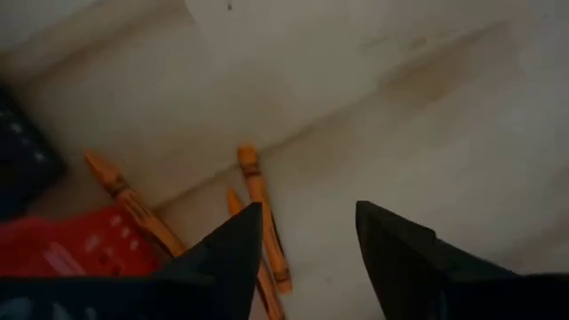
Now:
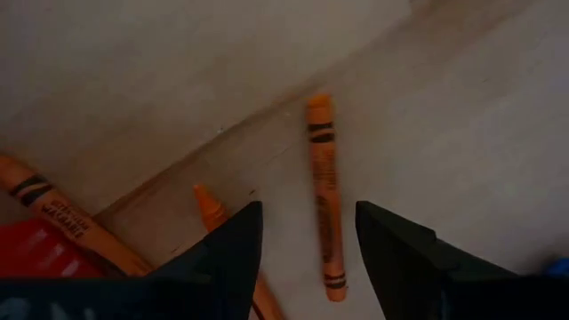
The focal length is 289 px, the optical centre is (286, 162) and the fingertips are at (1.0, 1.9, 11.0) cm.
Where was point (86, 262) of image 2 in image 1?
[144, 240]
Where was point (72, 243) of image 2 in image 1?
[137, 226]
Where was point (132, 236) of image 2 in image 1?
[175, 224]
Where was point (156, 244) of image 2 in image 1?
[192, 232]
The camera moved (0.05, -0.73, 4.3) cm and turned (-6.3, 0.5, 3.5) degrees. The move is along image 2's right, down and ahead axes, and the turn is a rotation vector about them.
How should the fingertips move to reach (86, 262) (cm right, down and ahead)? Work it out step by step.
In image 1: (144, 240)
Lens distortion: small
With the camera's turn undone = (144, 240) rotated by (6.3, -0.5, -3.5) degrees = (148, 215)
Disparity in x = 148 − 86 = 62 px
Pixels from centre = 148 − 286 = -138 px
Depth = (focal length × move right − pixels from centre × move ahead) / disparity = (289 × 0.05 − (-138) × 4.3) / 62 = (14.45 − (-593.4)) / 62 = 607.85 / 62 = 9.8 cm
Right of the camera = (x − centre x) × depth / focal length = (86 − 286) × 9.8 / 289 = -6.8 cm
Down from the camera = (y − centre y) × depth / focal length = (262 − 162) × 9.8 / 289 = 3.4 cm
Offset = (right, down, depth) − fingertips = (-6.8, 3.4, 9.8) − (1.0, 1.9, 11.0) = (-7.8, 1.5, -1.2) cm
Between the fingers? no
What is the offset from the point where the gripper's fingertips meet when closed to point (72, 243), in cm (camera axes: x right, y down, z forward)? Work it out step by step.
In image 1: (137, 226)
Lens distortion: small
With the camera's turn undone = (137, 226) rotated by (6.3, -0.5, -3.5) degrees = (140, 202)
Disparity in x = 140 − 72 = 68 px
Pixels from centre = 140 − 286 = -146 px
Depth = (focal length × move right − pixels from centre × move ahead) / disparity = (289 × 0.05 − (-146) × 4.3) / 68 = (14.45 − (-627.8)) / 68 = 642.25 / 68 = 9.4 cm
Right of the camera = (x − centre x) × depth / focal length = (72 − 286) × 9.4 / 289 = -7.0 cm
Down from the camera = (y − centre y) × depth / focal length = (243 − 162) × 9.4 / 289 = 2.6 cm
Offset = (right, down, depth) − fingertips = (-7.0, 2.6, 9.4) − (1.0, 1.9, 11.0) = (-8.0, 0.7, -1.6) cm
Between the fingers? no
